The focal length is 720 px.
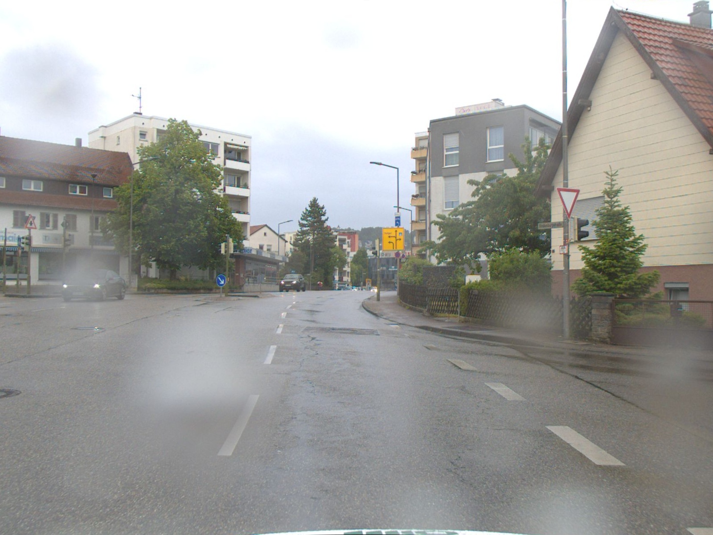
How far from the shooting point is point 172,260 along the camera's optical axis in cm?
6029

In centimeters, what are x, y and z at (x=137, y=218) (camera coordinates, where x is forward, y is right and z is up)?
(5787, -1754, 376)

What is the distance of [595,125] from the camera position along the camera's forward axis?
74.7 ft

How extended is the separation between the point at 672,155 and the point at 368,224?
29904 millimetres

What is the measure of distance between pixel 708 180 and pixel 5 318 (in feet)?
63.1

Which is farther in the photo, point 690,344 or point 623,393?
point 690,344

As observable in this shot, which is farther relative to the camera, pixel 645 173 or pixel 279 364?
pixel 645 173

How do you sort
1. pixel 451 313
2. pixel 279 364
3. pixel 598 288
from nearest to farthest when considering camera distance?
1. pixel 279 364
2. pixel 598 288
3. pixel 451 313

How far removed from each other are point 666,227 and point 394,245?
96.0ft

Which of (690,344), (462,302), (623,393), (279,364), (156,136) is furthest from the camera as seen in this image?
(156,136)

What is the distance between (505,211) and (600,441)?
2357 cm

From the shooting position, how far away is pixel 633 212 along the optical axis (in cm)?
2122

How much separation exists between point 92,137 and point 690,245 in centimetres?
7291

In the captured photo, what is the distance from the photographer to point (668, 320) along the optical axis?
55.8ft

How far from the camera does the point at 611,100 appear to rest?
22.1 metres

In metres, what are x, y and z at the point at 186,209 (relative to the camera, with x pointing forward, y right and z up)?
(58.79, -13.85, 4.51)

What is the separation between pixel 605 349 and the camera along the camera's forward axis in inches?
595

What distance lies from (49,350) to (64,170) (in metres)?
58.4

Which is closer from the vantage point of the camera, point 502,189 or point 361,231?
point 502,189

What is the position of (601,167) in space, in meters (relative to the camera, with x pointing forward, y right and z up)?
(22.47, 7.68, 2.98)

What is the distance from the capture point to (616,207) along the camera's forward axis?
2191cm

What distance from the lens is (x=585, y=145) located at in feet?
76.0

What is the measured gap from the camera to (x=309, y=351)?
45.3ft
